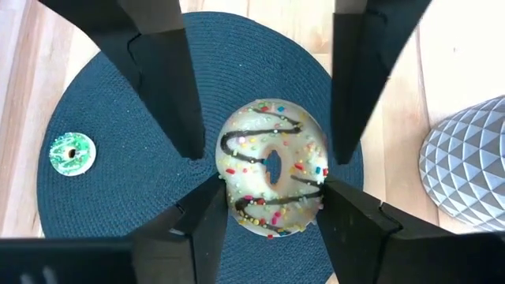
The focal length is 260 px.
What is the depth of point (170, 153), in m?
0.303
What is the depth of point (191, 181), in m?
0.296
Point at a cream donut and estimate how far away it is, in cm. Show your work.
Location: (271, 125)
Edge pixels: (261, 99), (285, 235)
Span in pixels = sqrt((285 - 261)**2 + (235 - 99)**2) = 138 px
Actual span ~ 5.0 cm
Distance from the camera = focal length * actual span / span in pixels = 260 * 5.0 / 138 = 9.4 cm
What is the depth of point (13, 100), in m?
0.327
